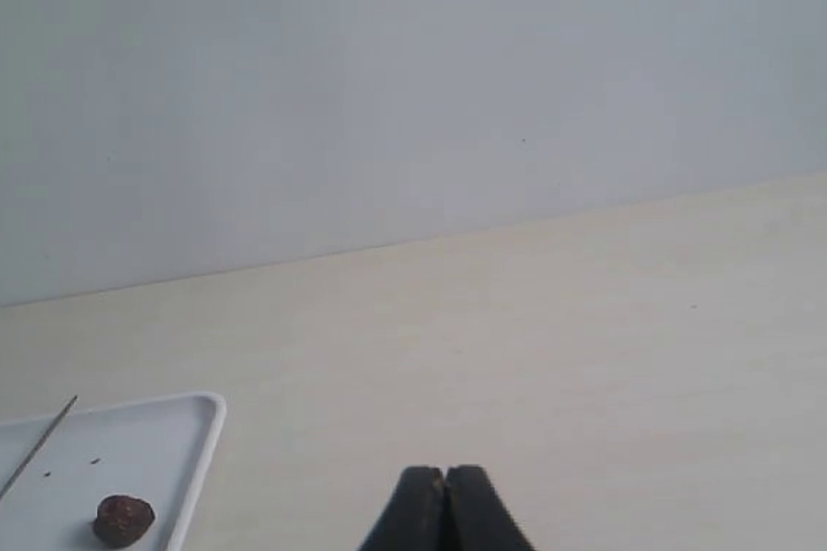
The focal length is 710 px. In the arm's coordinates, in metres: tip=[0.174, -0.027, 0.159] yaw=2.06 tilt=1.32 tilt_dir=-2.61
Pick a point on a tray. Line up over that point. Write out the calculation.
Tray: at (170, 437)
Where the gripper would land: below the picture
Error right in the picture ≈ -0.210 m
Error up in the picture ≈ 0.261 m
Picture right, in the arm's axes = (cos(yaw), sin(yaw)) = (cos(2.06), sin(2.06)) = (-0.470, 0.883)
Picture up, in the arm's axes = (-sin(yaw), cos(yaw)) = (-0.883, -0.470)
Move = error right × picture right + error up × picture up = -0.210 × (-0.470, 0.883) + 0.261 × (-0.883, -0.470) = (-0.132, -0.308) m
Target = tip + move = (0.174, -0.027) + (-0.132, -0.308) = (0.042, -0.335) m
Distance to move = √((-0.132)² + (-0.308)²) = 0.335 m
Already lined up (within 0.02 m)? 0.335 ≥ 0.02, so no
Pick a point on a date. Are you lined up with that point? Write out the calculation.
Date: at (122, 519)
Where the gripper would land: below the picture
Error right in the picture ≈ -0.200 m
Error up in the picture ≈ 0.174 m
Picture right, in the arm's axes = (cos(yaw), sin(yaw)) = (cos(2.06), sin(2.06)) = (-0.470, 0.883)
Picture up, in the arm's axes = (-sin(yaw), cos(yaw)) = (-0.883, -0.470)
Move = error right × picture right + error up × picture up = -0.200 × (-0.470, 0.883) + 0.174 × (-0.883, -0.470) = (-0.060, -0.258) m
Target = tip + move = (0.174, -0.027) + (-0.060, -0.258) = (0.114, -0.285) m
Distance to move = √((-0.060)² + (-0.258)²) = 0.265 m
Lined up (within 0.02 m)? 0.265 ≥ 0.02, so no
